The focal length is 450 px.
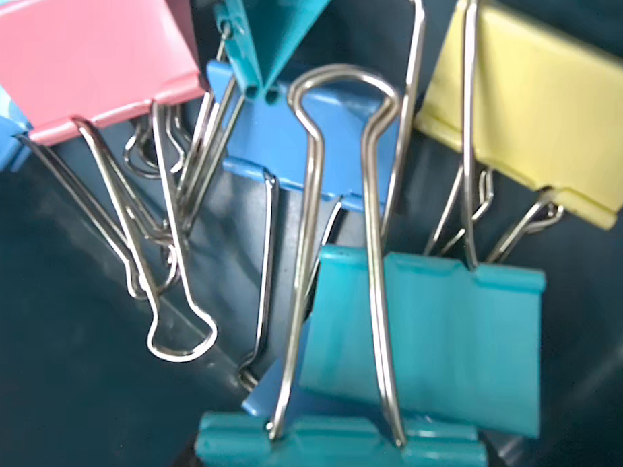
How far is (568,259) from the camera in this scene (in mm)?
116

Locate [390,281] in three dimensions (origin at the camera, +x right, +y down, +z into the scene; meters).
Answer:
(0.018, 0.010, 0.100)

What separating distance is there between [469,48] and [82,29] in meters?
0.08

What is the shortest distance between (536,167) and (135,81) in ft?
0.30

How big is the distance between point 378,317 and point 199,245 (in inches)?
3.14

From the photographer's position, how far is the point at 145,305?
163 millimetres

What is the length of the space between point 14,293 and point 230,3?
0.355 ft

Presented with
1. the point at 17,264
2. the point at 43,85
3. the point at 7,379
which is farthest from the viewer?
the point at 17,264

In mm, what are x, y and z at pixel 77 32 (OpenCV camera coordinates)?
(-50, -40, 98)

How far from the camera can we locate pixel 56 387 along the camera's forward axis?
0.429ft

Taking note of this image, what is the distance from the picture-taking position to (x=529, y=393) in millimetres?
94

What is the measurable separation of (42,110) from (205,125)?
0.04 m

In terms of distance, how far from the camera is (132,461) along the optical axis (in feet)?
0.41

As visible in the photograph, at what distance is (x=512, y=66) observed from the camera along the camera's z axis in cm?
8.9

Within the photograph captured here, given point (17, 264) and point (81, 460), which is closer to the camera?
point (81, 460)

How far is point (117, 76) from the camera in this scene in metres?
0.10

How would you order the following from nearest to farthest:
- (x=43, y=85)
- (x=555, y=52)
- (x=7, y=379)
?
(x=555, y=52) → (x=43, y=85) → (x=7, y=379)

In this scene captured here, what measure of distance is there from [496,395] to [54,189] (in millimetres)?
151

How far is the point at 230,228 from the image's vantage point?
14.7 cm

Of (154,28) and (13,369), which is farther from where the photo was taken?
(13,369)

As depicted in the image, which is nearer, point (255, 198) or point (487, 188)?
point (487, 188)

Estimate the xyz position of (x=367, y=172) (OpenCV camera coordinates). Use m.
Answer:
(0.012, -0.012, 0.093)

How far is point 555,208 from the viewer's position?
0.365 ft
